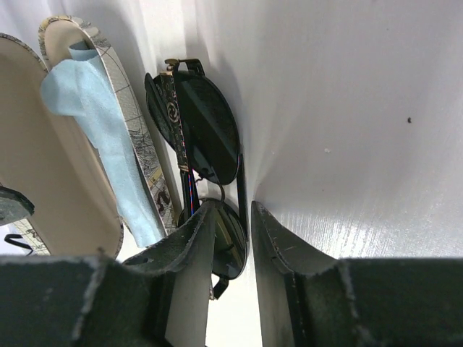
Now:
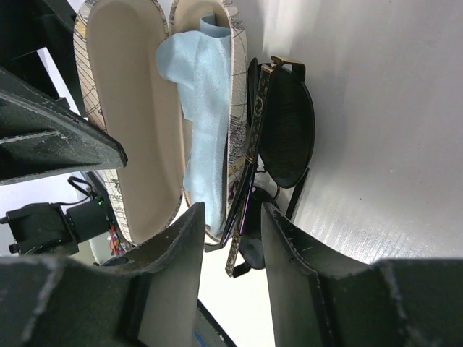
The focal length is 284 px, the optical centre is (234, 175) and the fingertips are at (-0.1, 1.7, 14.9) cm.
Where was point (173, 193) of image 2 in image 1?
[112, 224]
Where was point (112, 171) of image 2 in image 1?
[23, 222]
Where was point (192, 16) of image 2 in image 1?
[64, 47]
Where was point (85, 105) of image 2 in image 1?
out of view
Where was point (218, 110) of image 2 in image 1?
[115, 129]
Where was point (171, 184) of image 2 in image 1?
[107, 216]
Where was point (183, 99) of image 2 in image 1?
[85, 129]
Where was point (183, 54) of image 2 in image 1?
[68, 86]
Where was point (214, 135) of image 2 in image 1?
[121, 154]
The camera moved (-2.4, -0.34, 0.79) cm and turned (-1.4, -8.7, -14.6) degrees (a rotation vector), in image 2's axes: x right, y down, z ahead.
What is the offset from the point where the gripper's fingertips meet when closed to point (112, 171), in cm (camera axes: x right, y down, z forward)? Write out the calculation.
Same point in image 1: (23, 222)
Lens distortion: small, but the point shifts too little to triangulate reliably
Estimated depth ~ 16.7 cm
Right of the camera = (x - centre x) * depth / focal length = (112 - 234) * 16.7 / 284 = -7.2 cm
Down from the camera = (y - centre y) * depth / focal length = (171 - 175) * 16.7 / 284 = -0.2 cm
From the fingertips = (right, down, depth) - fingertips = (-7.2, -0.2, 16.7) - (-0.1, 1.7, 14.9) = (-7.1, -1.9, 1.8) cm
Would the fingertips close on that exact spot? no
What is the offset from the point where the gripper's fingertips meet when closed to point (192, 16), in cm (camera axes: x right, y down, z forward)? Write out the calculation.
Same point in image 1: (64, 47)
Lens distortion: small
Corrected for the turn = (64, 47) rotated by (1.4, 8.7, 14.6) degrees = (151, 16)
Parallax in x = 151 - 192 = -41 px
Pixels from centre = 151 - 234 = -83 px
Depth = (focal length * move right - pixels from centre * move ahead) / parallax = (284 * (-2.4) - (-83) * 0.79) / (-41) = (-681.6 - (-65.57)) / (-41) = -616.03 / (-41) = 15.0 cm
Right of the camera = (x - centre x) * depth / focal length = (192 - 234) * 15.0 / 284 = -2.2 cm
Down from the camera = (y - centre y) * depth / focal length = (16 - 175) * 15.0 / 284 = -8.4 cm
From the fingertips = (right, down, depth) - fingertips = (-2.2, -8.4, 15.0) - (-0.1, 1.7, 14.9) = (-2.1, -10.1, 0.1) cm
Would the fingertips close on that exact spot? no
